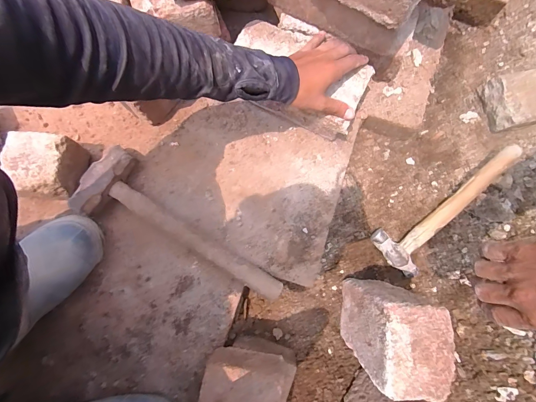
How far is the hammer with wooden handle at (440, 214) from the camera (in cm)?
55.4
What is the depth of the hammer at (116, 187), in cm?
47.0
